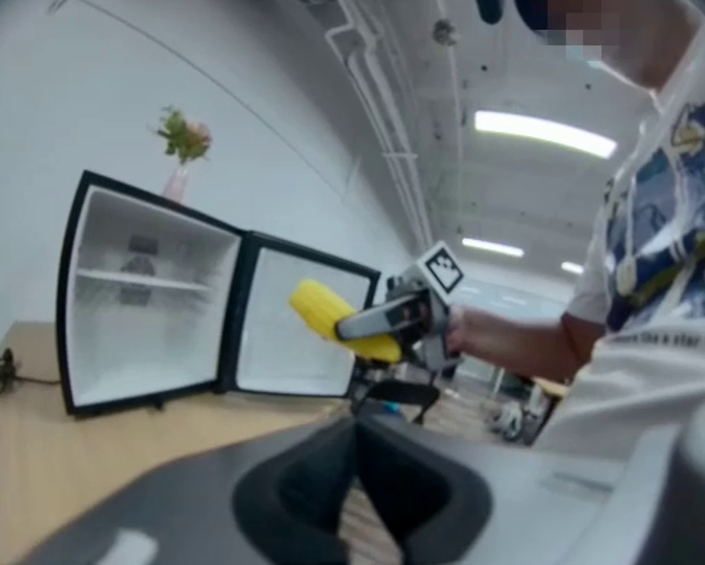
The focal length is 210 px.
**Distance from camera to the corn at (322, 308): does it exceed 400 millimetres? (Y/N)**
N

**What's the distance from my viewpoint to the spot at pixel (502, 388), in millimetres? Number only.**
3809

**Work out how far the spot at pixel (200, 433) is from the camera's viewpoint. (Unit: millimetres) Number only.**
352

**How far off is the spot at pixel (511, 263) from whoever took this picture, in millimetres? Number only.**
4588

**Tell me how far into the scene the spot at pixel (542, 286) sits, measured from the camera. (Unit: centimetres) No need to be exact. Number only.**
411

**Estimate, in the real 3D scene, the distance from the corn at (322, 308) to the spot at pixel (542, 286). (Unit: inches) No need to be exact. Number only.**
235

